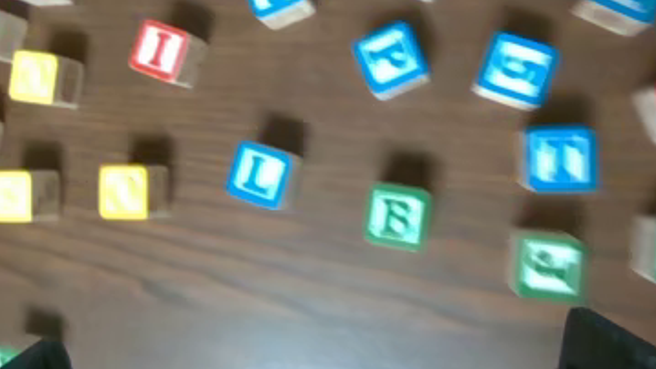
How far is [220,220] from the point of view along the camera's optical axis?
1.176 feet

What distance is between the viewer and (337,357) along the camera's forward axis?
349 millimetres

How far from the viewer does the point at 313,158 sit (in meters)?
0.348

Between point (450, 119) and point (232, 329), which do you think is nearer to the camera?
point (450, 119)

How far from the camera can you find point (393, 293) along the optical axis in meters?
0.343

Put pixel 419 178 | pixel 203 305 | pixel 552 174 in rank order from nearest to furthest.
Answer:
pixel 552 174 < pixel 419 178 < pixel 203 305

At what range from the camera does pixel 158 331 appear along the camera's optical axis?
1.207ft

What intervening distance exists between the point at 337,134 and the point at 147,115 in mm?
121

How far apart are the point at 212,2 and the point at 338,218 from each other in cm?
15.2

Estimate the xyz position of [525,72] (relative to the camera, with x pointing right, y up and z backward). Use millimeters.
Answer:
(98, 56, -298)

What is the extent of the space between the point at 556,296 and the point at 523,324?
0.125 feet

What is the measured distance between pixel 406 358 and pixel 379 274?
0.049m

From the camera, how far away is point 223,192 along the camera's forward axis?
35.7cm

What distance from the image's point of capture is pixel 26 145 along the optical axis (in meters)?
0.380

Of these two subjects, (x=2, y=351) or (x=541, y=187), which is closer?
(x=541, y=187)

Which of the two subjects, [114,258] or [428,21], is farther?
[114,258]

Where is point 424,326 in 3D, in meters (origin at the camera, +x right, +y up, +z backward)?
(0.054, -0.079, -0.340)

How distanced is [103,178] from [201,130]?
0.064 metres

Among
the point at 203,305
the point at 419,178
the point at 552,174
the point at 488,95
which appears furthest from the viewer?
the point at 203,305

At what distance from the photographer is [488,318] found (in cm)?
33.5

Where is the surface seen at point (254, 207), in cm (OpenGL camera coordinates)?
(-4.4, -1.3, -35.4)

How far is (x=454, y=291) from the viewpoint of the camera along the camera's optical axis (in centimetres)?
33.7

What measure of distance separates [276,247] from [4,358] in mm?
180
